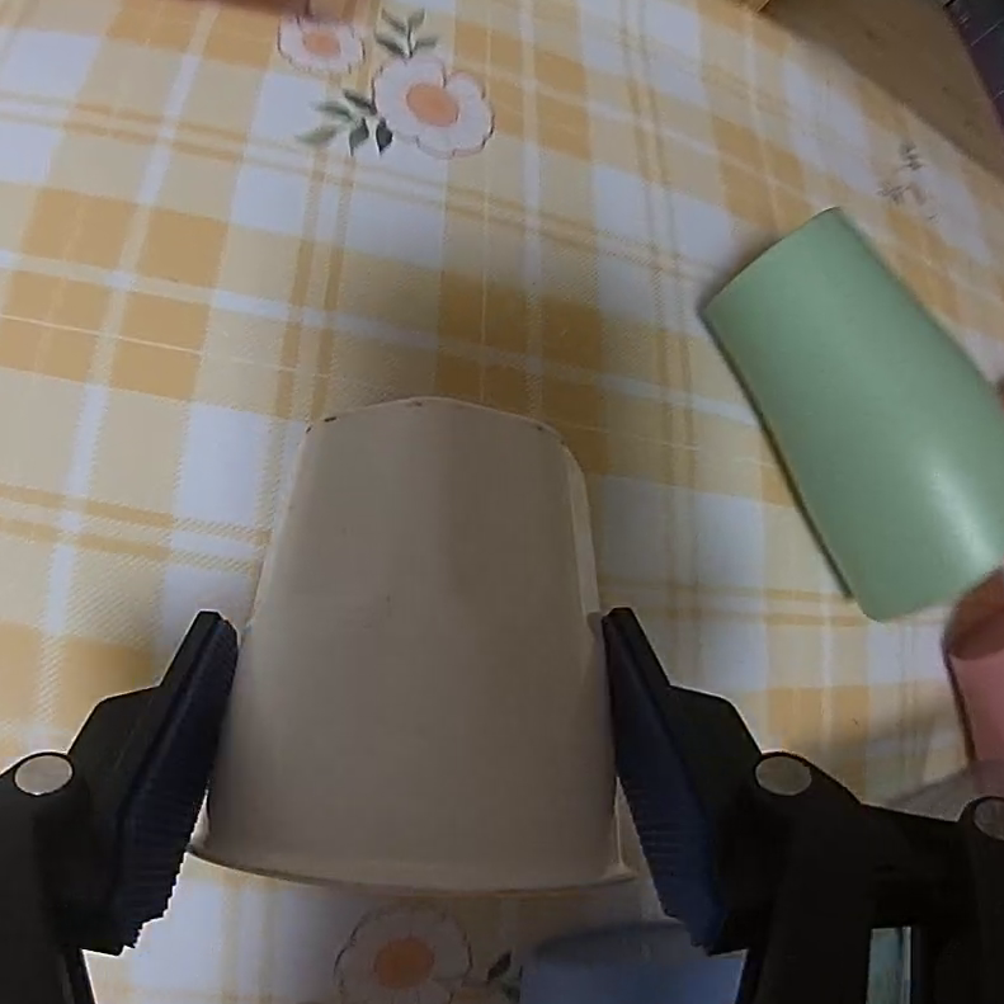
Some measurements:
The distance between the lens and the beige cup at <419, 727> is 8 centimetres.
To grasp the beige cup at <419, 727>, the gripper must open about 5 centimetres.
